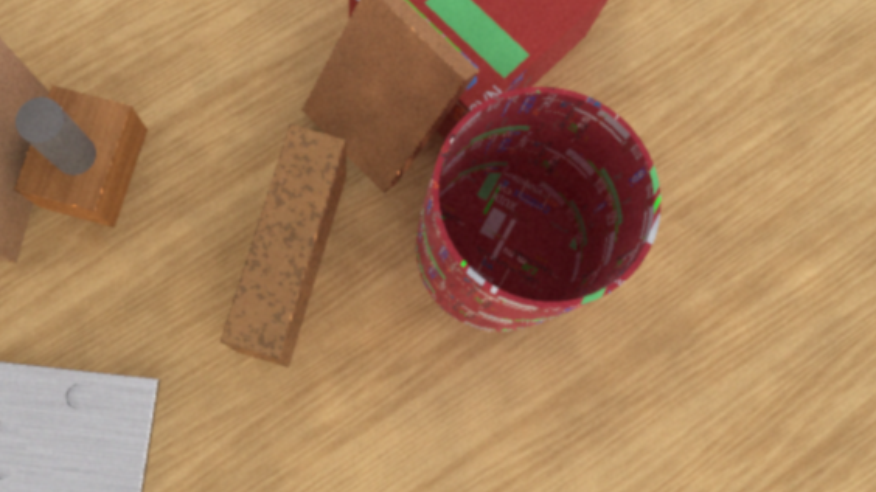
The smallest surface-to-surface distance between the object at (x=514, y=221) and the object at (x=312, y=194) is 46 mm.
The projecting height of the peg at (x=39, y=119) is 58 mm.
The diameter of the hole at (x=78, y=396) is 13 mm.
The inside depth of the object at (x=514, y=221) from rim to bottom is 126 mm.
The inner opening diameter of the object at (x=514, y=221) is 93 mm.
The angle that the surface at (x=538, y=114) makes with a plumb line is 0°.
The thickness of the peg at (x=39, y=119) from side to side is 23 mm.
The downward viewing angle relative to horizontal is 78°.
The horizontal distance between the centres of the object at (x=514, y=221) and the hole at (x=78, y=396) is 245 mm.
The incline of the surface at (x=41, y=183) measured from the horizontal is 0°.
